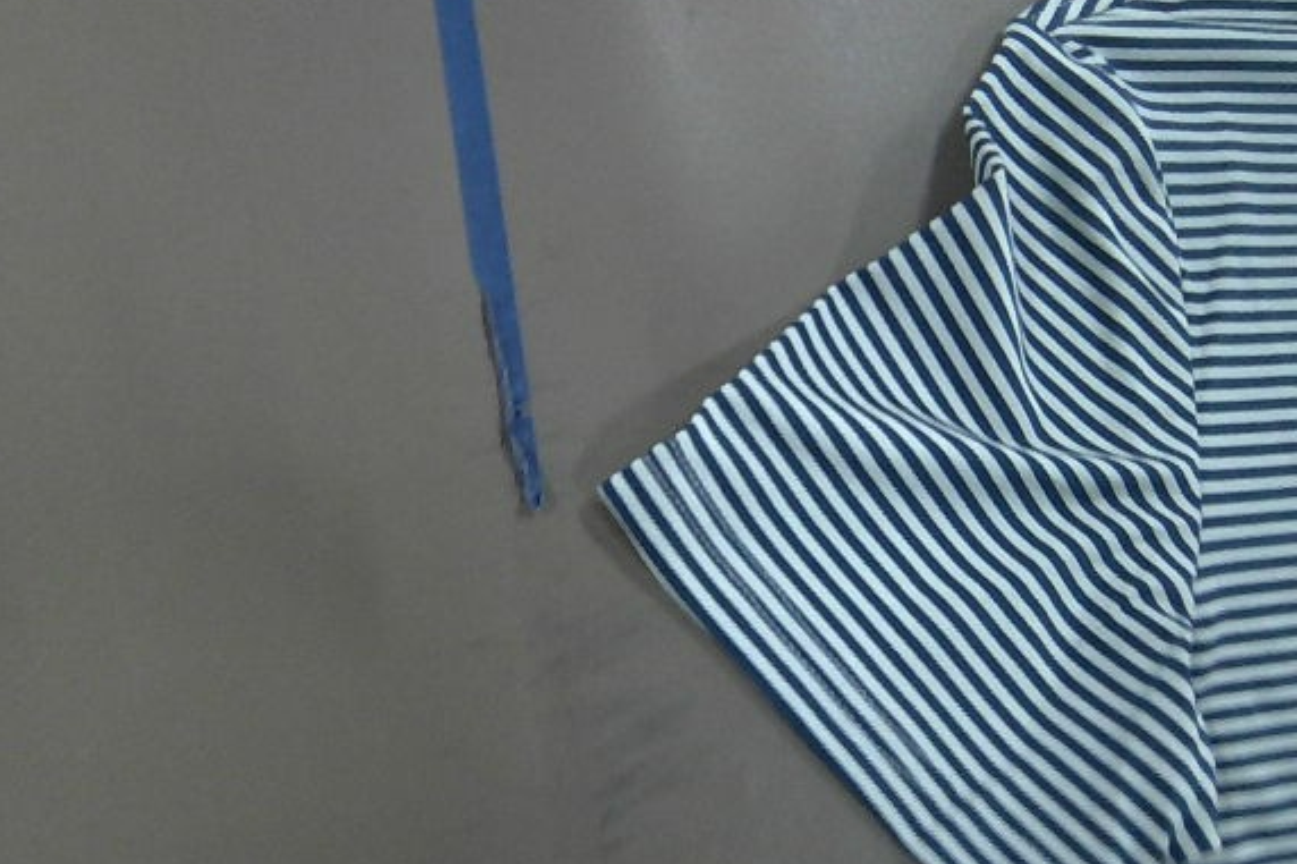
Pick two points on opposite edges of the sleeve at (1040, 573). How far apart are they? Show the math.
Physical span ≈ 15.3 cm
Endpoints: (802, 313), (1210, 758)
Span in pixels = √((1210 - 802)² + (758 - 313)²) = 604 px
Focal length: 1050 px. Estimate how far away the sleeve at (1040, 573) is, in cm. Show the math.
Depth = focal length · physical span / span in pixels = 1050 · 15.3 / 604 = 26.6 cm
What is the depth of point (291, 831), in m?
0.241
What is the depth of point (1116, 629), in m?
0.277
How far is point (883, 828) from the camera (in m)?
0.265
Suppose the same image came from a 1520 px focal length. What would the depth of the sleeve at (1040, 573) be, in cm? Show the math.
Depth = focal length · physical span / span in pixels = 1520 · 15.3 / 604 = 38.5 cm
